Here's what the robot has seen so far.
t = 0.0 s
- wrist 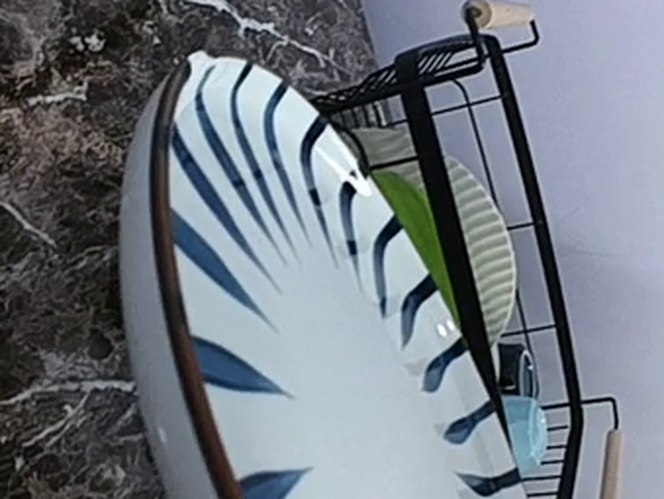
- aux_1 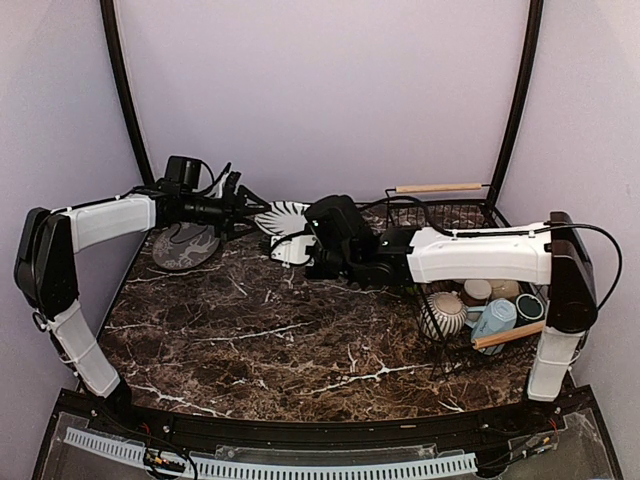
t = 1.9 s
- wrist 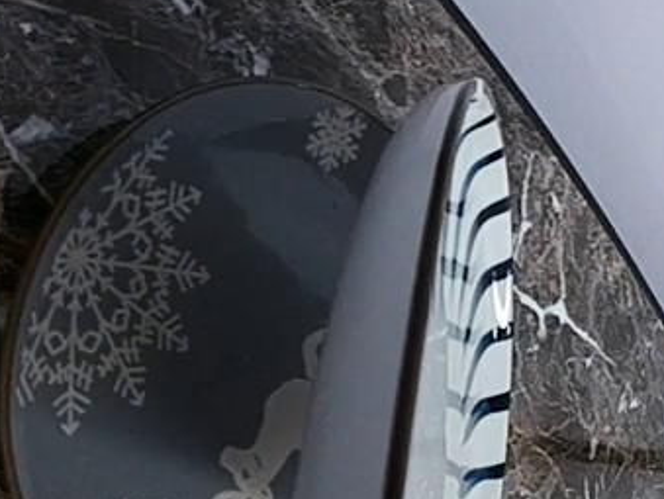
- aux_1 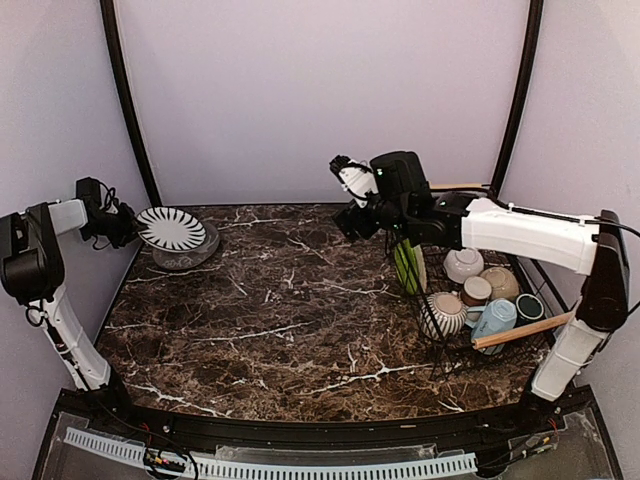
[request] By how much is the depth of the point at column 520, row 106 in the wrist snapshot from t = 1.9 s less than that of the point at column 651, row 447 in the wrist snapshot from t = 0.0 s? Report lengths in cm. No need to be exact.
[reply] 36
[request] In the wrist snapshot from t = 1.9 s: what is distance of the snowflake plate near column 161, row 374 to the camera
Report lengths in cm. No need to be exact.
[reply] 21
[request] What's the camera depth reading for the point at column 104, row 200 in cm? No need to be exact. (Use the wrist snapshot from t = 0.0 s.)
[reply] 35
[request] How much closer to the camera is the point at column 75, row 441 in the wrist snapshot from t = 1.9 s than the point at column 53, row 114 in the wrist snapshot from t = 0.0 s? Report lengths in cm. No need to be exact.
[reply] 15
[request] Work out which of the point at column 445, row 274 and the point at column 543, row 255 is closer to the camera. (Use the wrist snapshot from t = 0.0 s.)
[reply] point at column 445, row 274
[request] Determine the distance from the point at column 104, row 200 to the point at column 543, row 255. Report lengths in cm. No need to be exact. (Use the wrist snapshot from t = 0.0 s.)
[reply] 47
